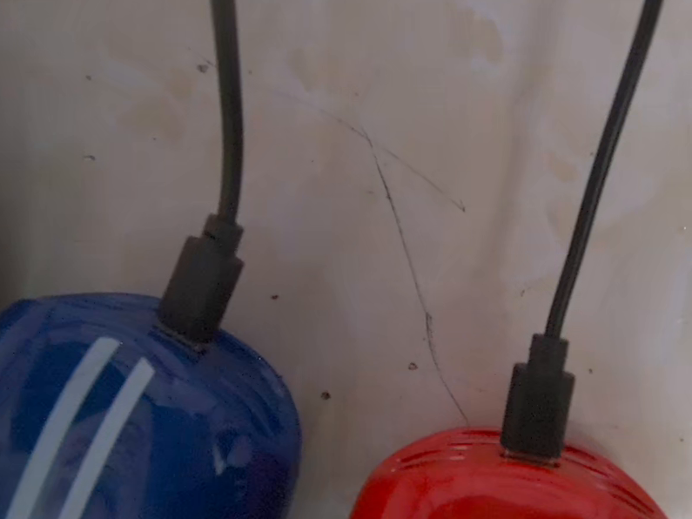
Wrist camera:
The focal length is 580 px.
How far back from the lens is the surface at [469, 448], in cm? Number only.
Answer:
8.8
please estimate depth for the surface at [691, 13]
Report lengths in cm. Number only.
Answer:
9.1
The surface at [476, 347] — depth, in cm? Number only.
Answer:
10.3
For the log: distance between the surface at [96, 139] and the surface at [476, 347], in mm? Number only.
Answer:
79
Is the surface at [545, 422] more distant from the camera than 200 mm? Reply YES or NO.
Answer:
NO
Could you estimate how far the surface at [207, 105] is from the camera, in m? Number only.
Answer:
0.117
